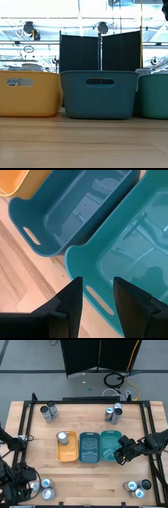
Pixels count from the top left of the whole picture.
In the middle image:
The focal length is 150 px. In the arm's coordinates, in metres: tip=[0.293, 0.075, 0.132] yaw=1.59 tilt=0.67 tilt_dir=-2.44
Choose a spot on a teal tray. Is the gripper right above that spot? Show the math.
Teal tray: pixel (158, 250)
Going straight down, the gripper lands at: (131, 279)
Gap right in the picture ≈ 0.040 m
Gap up in the picture ≈ 0.042 m
Picture right, in the arm's axes = (cos(yaw), sin(yaw)) = (cos(1.59), sin(1.59)) = (-0.019, 1.000)
Picture up, in the arm's axes = (-sin(yaw), cos(yaw)) = (-1.000, -0.019)
Move = gap right × picture right + gap up × picture up = 0.040 × (-0.019, 1.000) + 0.042 × (-1.000, -0.019) = (-0.043, 0.039) m
Target = tip + move = (0.293, 0.075) + (-0.043, 0.039) = (0.250, 0.114) m
Distance to move = √((-0.043)² + 0.039²) = 0.058 m
Lined up (within 0.02 m)? 0.058 ≥ 0.02, so no
